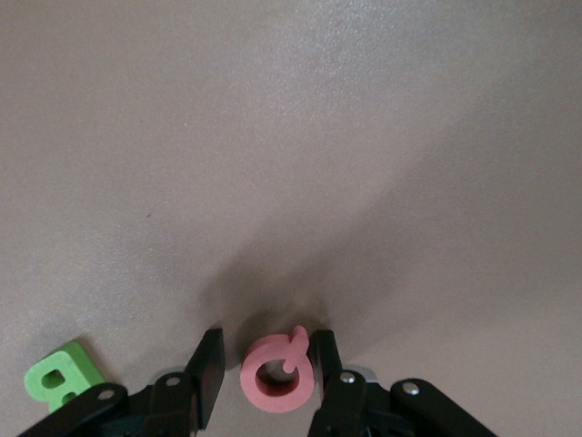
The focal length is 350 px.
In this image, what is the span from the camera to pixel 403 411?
10.1 centimetres

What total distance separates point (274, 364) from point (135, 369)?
63mm

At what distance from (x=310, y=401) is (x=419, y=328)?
2.36 inches

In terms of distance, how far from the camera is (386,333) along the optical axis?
0.513 feet

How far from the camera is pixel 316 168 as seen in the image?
0.146 meters

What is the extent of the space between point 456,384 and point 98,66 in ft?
0.678

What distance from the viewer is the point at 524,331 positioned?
157mm

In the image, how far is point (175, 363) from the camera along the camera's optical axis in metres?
0.157

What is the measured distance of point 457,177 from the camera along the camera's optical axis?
14.7cm

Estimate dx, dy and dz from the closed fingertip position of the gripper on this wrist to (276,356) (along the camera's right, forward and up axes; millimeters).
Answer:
(4, -14, 2)

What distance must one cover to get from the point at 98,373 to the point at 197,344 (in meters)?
0.046

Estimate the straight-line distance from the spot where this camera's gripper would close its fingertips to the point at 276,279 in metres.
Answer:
0.036

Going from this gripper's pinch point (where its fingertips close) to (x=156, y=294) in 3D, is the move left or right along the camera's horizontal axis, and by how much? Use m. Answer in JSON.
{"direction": "left", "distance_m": 0.048}

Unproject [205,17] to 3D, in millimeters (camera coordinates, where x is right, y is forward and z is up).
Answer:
(-35, 138, 80)

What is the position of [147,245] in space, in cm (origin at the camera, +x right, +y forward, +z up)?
(-6.2, 15.0, -1.1)

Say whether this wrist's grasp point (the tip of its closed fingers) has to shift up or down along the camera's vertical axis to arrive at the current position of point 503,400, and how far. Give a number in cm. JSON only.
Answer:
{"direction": "down", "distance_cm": 2.4}

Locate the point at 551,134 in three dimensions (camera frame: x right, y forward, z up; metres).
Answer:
(0.108, 0.145, 0.036)

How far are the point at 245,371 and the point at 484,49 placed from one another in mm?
166

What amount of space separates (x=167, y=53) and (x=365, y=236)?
0.110 meters

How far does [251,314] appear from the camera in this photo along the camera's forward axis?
6.09 inches

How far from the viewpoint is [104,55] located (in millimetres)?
139

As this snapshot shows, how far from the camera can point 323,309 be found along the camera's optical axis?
155mm
